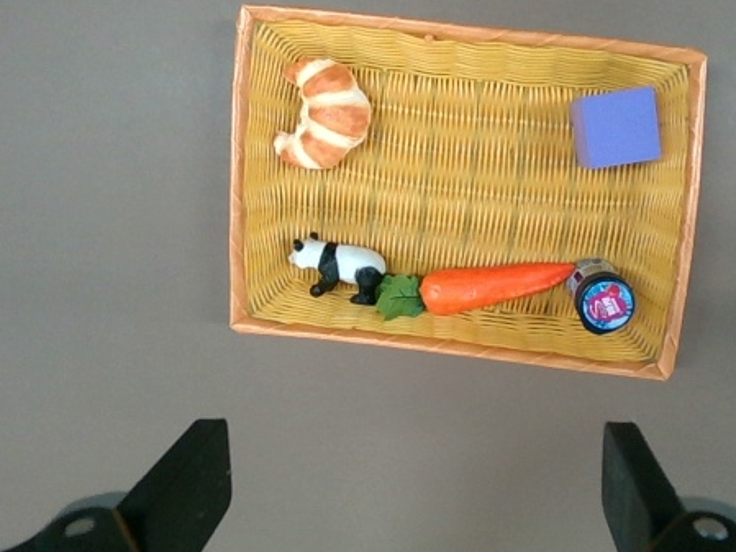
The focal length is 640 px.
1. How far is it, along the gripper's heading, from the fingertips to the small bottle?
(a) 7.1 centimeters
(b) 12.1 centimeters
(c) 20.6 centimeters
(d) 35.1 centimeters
d
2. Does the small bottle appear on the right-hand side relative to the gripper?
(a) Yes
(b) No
a
